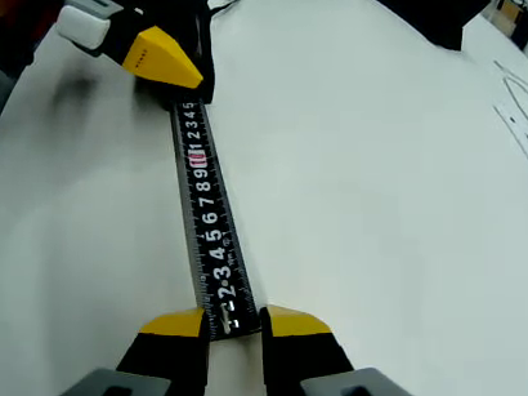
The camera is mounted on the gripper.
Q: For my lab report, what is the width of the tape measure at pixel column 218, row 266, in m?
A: roughly 0.024 metres
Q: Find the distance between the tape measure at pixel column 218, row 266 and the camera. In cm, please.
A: roughly 12.5 centimetres
